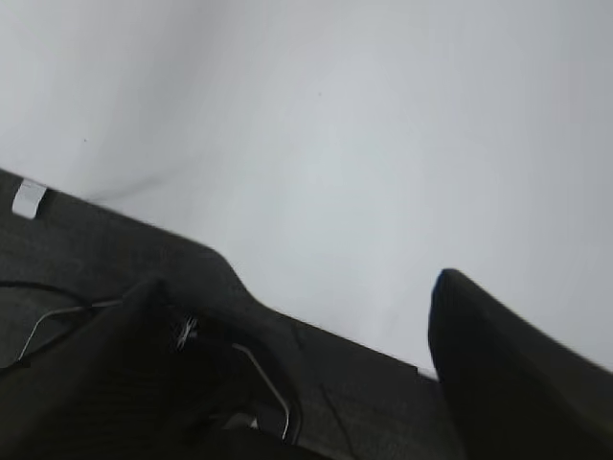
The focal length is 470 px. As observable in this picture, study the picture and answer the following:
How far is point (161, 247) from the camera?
3.709 ft

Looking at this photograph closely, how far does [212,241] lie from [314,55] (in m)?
0.171

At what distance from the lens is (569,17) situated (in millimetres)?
380

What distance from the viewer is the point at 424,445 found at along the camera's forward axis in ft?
3.349

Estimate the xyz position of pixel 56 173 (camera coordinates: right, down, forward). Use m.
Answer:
(-0.198, -0.030, 0.372)

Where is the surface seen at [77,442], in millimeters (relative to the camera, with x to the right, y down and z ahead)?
(-35, 35, 72)

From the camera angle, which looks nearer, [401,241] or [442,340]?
[442,340]

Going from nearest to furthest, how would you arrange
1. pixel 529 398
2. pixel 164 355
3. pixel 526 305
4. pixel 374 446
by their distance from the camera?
1. pixel 529 398
2. pixel 164 355
3. pixel 526 305
4. pixel 374 446

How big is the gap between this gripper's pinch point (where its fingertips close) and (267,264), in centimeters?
22.6

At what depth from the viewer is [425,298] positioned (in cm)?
33.4

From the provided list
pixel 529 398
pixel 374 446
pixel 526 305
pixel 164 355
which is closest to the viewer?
pixel 529 398

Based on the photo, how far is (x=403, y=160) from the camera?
14.15 inches

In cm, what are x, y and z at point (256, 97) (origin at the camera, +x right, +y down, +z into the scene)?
(-4.2, -9.3, 37.8)

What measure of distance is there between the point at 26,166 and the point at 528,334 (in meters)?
0.395

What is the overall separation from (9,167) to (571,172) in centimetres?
43.3

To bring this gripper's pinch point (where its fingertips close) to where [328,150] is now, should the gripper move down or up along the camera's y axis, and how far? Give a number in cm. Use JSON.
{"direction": "up", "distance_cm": 7.3}

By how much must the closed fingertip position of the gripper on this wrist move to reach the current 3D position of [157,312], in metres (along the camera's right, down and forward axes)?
(-0.033, -0.003, -0.014)

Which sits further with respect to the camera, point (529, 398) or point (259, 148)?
point (259, 148)

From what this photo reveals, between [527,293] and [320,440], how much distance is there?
0.834 m

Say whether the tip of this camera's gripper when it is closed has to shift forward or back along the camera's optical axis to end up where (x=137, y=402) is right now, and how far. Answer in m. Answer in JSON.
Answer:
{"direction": "back", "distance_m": 0.024}

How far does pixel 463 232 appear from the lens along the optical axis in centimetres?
34.4

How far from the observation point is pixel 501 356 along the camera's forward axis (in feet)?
0.274

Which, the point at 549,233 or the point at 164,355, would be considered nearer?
the point at 164,355

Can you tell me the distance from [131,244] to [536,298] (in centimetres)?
99.6

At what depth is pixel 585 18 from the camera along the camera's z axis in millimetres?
379

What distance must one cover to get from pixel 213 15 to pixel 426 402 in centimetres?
93.2

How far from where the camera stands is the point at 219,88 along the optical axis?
381 mm
